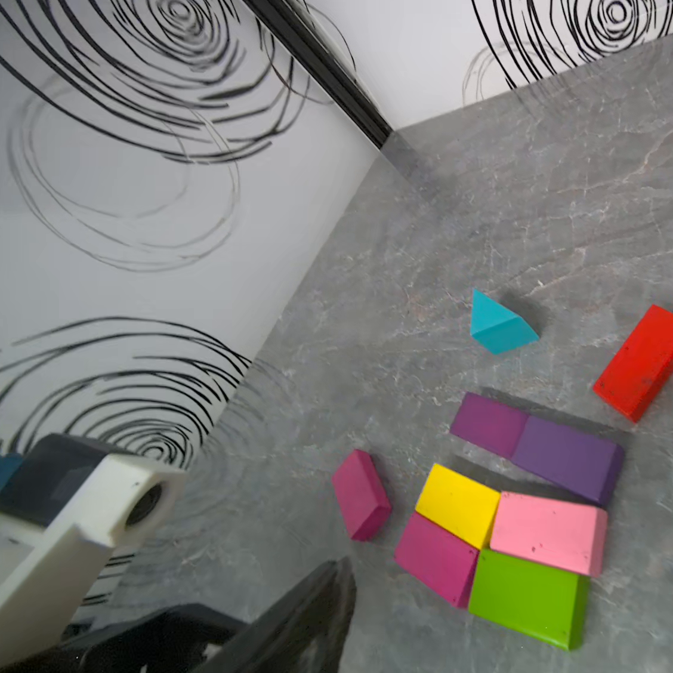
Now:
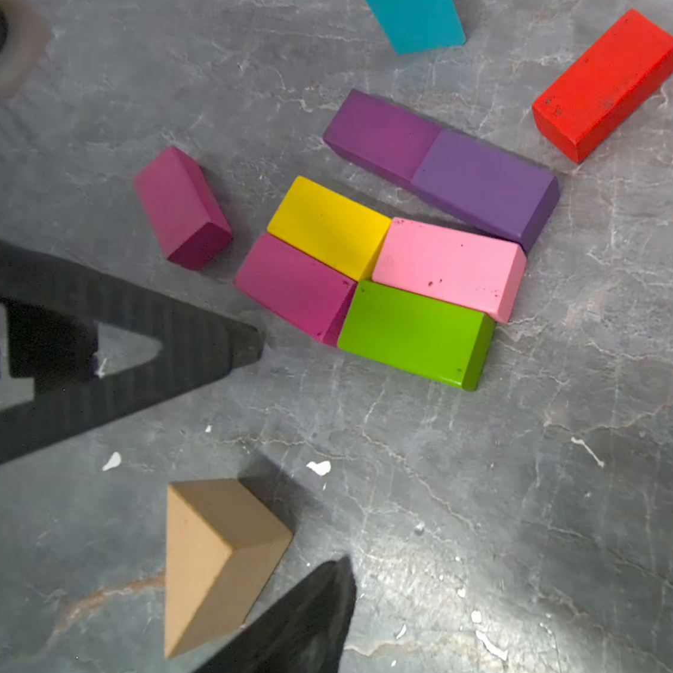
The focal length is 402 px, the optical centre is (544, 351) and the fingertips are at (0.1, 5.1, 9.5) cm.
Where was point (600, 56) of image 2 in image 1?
[636, 345]
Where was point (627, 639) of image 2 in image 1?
out of view
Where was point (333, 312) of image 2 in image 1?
[463, 579]
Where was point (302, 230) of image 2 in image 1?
[438, 508]
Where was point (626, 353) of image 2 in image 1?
out of view
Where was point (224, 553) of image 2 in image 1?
out of view
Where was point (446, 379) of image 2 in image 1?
[554, 641]
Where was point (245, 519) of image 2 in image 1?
out of view
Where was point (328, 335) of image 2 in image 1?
[461, 601]
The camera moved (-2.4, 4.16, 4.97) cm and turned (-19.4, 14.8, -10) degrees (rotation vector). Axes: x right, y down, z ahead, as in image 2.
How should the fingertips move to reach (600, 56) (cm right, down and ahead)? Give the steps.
Match in image 1: (636, 345)
Lens distortion: small, but non-square pixels can throw off triangulation
Depth by eye: about 17.4 cm
Right of the camera: about 2.4 cm
Down from the camera: about -11.9 cm
From the fingertips = (right, down, depth) - fingertips = (2.4, -11.9, 17.4) - (0.1, 5.1, 9.5) = (2.3, -17.0, 7.9) cm
Between the fingers? no
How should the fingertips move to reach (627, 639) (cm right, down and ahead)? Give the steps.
Match in image 1: out of view, so can't triangulate
Depth by eye: about 13.7 cm
Right of the camera: about 2.8 cm
Down from the camera: about 9.2 cm
From the fingertips = (right, down, depth) - fingertips = (2.8, 9.2, 13.7) - (0.1, 5.1, 9.5) = (2.7, 4.1, 4.2) cm
Between the fingers? no
